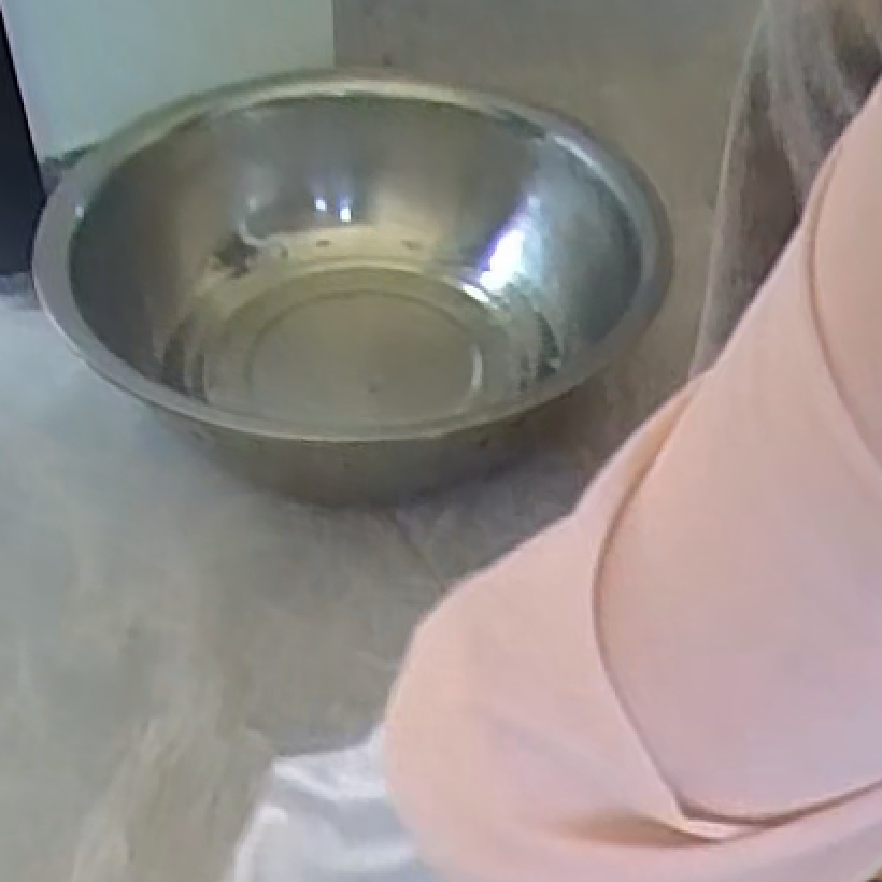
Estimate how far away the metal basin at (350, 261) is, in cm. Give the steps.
Endpoints: (32, 277), (671, 277)
Real span ≈ 41.7 cm
Apparent span = 671 − 32 = 639 px
Focal length ≈ 1230 px
Depth = focal length × real span / apparent span = 1230 × 41.7 / 639 = 80.3 cm
